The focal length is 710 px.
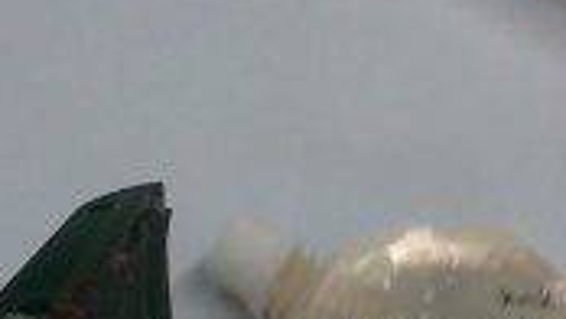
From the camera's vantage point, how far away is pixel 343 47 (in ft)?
0.83

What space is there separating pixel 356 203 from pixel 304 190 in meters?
0.02

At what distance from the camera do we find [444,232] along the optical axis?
19.5cm

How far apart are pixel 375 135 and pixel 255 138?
38 mm

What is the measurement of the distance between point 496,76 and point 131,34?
12.8 cm

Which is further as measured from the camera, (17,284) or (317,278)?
(317,278)

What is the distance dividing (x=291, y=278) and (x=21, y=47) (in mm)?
127

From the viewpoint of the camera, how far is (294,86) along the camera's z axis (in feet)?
0.78

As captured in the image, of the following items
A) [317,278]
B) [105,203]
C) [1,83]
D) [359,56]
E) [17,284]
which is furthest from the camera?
[359,56]

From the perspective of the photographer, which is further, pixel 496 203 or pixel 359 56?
pixel 359 56

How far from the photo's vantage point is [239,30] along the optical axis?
256mm

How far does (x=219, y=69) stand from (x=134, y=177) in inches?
2.09

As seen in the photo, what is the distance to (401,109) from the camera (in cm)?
23.4

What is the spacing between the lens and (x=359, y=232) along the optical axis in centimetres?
19.8

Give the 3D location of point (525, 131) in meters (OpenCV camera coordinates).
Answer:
(0.080, -0.009, 0.231)

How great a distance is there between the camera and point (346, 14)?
26.6 centimetres

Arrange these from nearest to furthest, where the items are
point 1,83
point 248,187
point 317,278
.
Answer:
point 317,278
point 248,187
point 1,83

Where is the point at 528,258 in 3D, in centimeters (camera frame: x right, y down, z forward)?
(6.7, 2.7, 18.8)

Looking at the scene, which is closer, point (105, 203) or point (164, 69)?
point (105, 203)

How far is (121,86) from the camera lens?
0.761 ft

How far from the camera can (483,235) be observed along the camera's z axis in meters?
0.20

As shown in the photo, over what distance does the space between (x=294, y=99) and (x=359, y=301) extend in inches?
3.32

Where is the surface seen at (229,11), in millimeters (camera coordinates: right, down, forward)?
(-19, -53, 263)
